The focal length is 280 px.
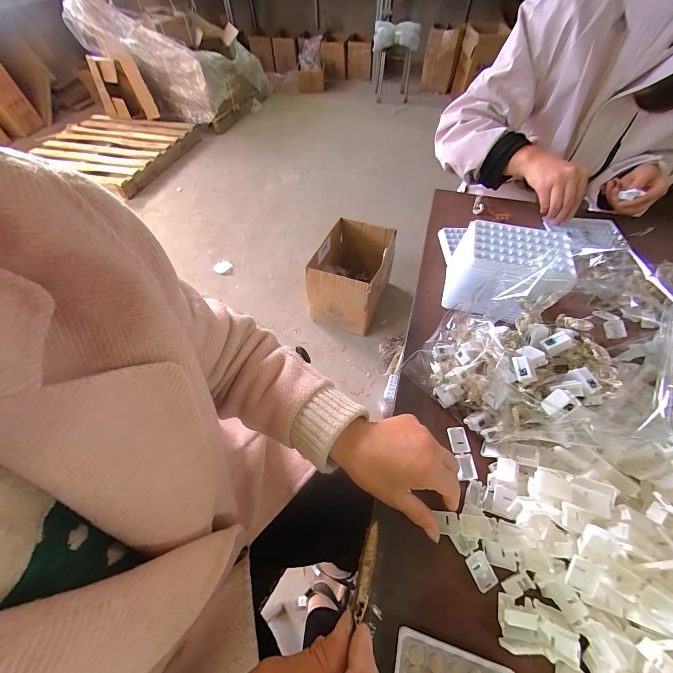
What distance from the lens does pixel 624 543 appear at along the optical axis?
8.88 inches

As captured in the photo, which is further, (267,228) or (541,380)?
(267,228)

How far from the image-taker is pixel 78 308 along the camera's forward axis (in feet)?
0.58

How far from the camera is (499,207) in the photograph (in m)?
0.60

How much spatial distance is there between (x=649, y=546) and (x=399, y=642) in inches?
8.57

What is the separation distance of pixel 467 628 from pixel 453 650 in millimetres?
20

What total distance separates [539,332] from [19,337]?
434 millimetres

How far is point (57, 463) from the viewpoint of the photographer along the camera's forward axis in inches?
5.69

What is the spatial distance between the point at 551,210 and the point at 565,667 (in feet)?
2.04

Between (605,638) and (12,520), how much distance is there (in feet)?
1.32

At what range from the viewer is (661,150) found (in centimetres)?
60.8

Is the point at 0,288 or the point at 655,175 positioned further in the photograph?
the point at 655,175

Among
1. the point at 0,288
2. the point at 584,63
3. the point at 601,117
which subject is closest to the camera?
the point at 0,288

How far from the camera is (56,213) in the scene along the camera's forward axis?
16.7 centimetres

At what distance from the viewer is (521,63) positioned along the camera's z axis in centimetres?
51.5

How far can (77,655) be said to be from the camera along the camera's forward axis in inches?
5.08

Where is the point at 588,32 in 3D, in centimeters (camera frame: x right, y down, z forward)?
(42.0, -50.6, 47.1)

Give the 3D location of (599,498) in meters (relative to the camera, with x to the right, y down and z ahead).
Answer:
(0.232, 0.143, 0.249)

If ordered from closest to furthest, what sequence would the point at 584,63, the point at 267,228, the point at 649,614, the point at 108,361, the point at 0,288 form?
the point at 0,288
the point at 108,361
the point at 649,614
the point at 584,63
the point at 267,228

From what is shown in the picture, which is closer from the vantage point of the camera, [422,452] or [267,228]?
[422,452]

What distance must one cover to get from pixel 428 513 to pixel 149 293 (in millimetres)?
300

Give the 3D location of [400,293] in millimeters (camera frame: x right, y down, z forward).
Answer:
(316, -213, 1400)

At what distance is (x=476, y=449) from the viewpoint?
1.075 ft
